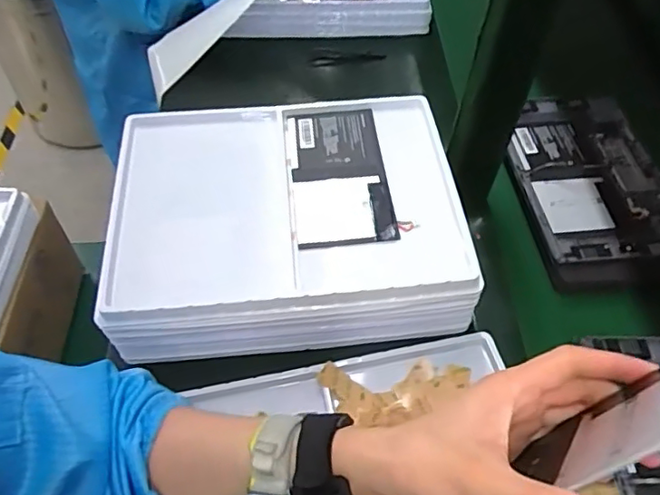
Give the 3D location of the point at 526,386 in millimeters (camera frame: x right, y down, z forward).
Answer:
(105, 74, 302)

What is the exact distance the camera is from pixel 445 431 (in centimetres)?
29.6

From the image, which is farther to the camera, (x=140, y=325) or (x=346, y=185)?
(x=346, y=185)

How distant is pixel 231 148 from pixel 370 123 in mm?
148

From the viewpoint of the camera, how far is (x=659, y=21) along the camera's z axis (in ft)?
3.183

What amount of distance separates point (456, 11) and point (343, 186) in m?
1.068

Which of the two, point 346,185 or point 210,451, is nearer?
point 210,451

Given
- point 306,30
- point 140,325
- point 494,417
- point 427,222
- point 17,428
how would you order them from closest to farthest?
point 494,417 < point 17,428 < point 140,325 < point 427,222 < point 306,30

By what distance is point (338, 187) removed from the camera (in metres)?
0.546

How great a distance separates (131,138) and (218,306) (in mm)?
231

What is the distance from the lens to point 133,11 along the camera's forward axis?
0.791m

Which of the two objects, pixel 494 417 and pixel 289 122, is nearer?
pixel 494 417

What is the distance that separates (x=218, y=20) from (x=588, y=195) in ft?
1.669

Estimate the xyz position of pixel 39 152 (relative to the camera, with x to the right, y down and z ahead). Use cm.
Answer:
(-93.5, -30.5, 181.9)

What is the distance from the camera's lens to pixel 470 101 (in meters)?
0.533

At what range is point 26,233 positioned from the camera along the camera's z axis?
0.690 meters

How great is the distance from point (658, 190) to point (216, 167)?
48.7 cm

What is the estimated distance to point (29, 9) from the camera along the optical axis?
4.781ft

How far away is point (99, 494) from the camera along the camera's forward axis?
1.280 feet

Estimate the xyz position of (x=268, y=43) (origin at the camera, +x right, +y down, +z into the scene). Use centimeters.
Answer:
(-9.1, -30.5, 84.3)

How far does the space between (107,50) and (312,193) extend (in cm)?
62.4

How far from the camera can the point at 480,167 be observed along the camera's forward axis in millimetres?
572

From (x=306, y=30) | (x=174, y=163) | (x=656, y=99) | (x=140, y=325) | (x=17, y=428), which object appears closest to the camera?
(x=17, y=428)
